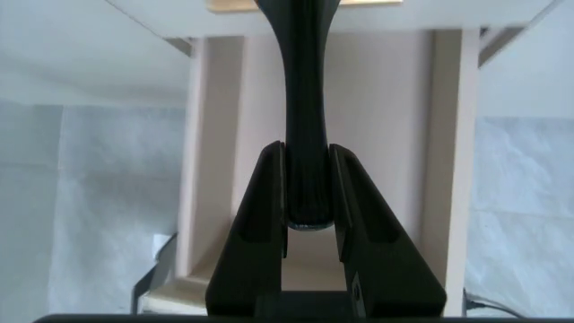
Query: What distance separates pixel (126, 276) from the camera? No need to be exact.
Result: 107 cm.
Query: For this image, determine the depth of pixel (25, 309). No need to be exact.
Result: 101 cm.
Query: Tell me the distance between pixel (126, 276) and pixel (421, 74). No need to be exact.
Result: 115 cm.
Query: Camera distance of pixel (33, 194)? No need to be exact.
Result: 102 cm.
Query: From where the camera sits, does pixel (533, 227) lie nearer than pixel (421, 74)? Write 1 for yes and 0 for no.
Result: 0
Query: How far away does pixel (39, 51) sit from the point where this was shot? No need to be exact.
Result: 45 cm.
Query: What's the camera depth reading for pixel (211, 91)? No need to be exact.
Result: 43 cm.
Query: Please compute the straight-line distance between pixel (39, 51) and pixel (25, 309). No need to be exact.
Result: 102 cm.
